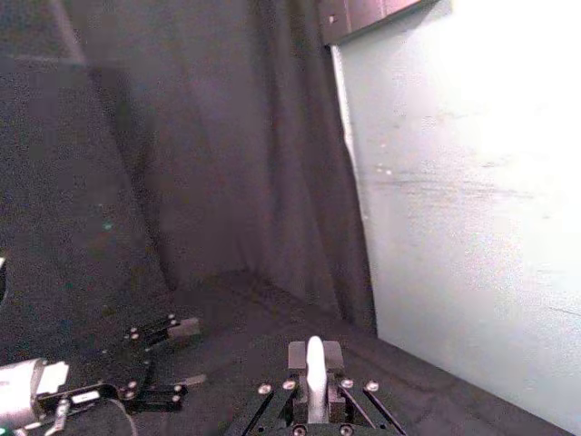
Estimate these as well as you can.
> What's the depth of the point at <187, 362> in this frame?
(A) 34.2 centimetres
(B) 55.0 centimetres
B
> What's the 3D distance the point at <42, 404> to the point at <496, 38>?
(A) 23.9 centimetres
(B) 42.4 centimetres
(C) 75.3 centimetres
C
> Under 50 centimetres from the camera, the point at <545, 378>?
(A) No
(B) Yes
A
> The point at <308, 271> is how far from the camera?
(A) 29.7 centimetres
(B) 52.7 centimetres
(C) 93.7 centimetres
C
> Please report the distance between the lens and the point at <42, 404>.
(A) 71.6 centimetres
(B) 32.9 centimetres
B
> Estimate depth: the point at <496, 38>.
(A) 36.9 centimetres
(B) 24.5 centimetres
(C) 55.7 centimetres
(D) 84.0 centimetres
C
